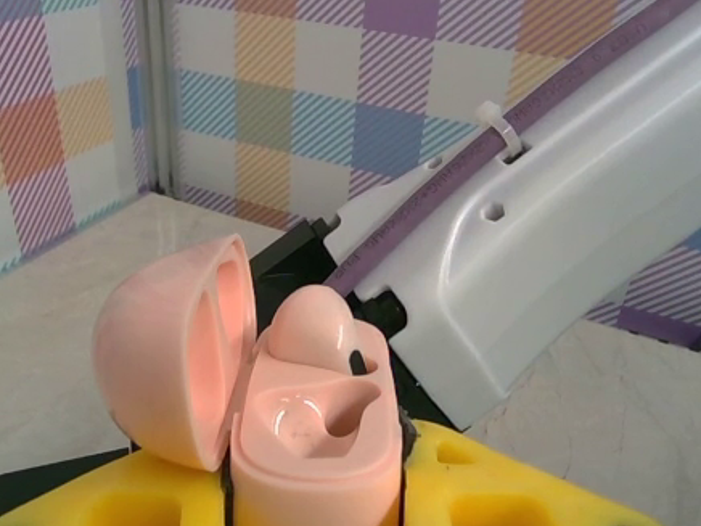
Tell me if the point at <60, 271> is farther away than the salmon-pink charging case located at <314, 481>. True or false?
True.
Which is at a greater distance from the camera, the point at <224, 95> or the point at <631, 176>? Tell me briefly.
The point at <224, 95> is the more distant one.
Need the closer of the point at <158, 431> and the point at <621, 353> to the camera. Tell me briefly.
Going with the point at <158, 431>.
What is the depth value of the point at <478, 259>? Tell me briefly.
The camera is 163 mm from the point at <478, 259>.
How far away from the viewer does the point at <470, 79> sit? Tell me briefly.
707 mm or so.
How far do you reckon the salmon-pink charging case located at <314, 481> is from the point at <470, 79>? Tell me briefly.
~694 mm
